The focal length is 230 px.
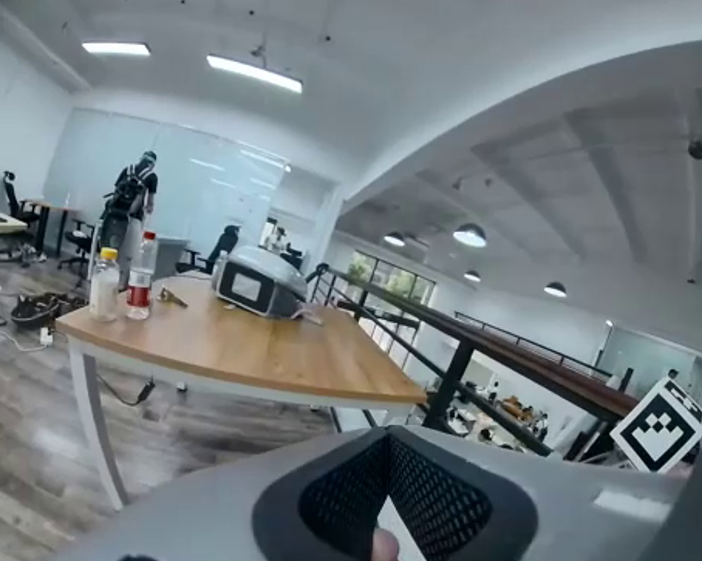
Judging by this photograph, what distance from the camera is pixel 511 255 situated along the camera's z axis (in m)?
5.952

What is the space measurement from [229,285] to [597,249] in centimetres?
635.2

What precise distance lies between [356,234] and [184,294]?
239.64 inches

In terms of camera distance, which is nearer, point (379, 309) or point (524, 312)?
point (524, 312)

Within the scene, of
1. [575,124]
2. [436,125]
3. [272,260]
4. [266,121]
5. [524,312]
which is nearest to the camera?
[272,260]

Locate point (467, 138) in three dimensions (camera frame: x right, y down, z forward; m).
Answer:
(0.739, -0.977, 1.346)

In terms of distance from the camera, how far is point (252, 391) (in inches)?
20.04

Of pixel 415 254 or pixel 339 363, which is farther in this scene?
pixel 415 254

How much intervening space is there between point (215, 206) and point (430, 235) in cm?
561.9

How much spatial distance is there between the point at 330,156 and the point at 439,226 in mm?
4270

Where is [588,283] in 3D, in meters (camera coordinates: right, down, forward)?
(5.499, -0.100, 3.879)

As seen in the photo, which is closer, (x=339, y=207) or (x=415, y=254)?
(x=339, y=207)

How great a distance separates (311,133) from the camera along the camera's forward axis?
3602mm

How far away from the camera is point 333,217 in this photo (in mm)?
3904

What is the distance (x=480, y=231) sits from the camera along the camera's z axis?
3.201 metres

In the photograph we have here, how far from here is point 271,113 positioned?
11.211ft

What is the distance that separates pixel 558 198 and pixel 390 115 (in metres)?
3.122

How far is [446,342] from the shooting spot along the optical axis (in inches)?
301.79

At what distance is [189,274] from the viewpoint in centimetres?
117.1

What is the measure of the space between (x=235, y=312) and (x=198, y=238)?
126.09 inches

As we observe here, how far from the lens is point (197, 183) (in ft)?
10.759

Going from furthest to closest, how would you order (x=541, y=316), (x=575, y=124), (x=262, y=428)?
(x=541, y=316) > (x=575, y=124) > (x=262, y=428)

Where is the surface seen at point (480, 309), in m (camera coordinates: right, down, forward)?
(4.041, 0.870, 6.633)
